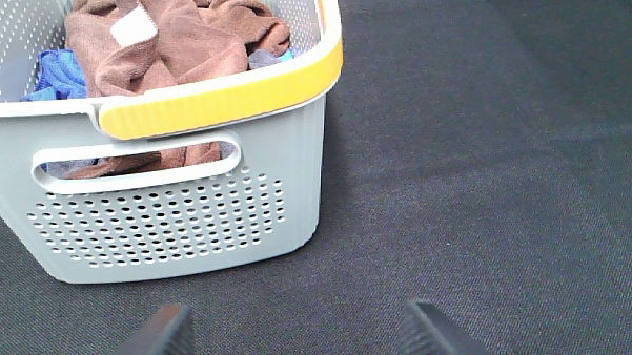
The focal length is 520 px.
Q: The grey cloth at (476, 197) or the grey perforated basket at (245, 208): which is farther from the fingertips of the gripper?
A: grey cloth
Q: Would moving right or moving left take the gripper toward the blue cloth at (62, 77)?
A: left
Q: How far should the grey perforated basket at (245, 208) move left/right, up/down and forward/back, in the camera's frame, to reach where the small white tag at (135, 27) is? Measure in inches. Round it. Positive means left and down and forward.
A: +4, -6, +3
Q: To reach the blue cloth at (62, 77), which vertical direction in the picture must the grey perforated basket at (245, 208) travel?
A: up
